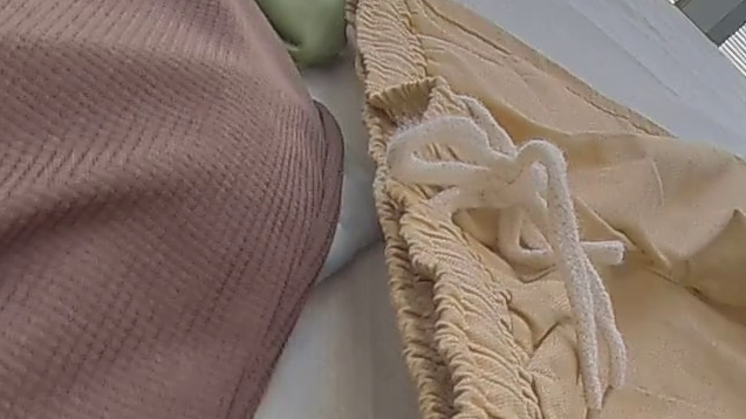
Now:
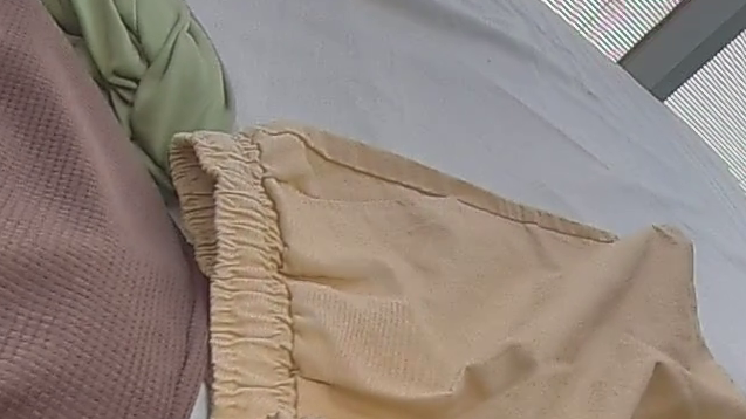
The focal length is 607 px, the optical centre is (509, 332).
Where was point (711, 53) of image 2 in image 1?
out of view
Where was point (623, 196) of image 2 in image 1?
[689, 126]
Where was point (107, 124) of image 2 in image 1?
out of view
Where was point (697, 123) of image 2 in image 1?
out of view
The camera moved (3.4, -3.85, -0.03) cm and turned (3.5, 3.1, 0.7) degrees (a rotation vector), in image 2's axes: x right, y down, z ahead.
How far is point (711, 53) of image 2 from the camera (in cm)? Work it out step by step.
In image 1: out of view, so can't triangulate
Estimated depth ≈ 144.0 cm
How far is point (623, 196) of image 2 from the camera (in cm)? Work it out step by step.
In image 1: (689, 126)
Lens distortion: too large to triangulate
Estimated depth ≈ 65.9 cm
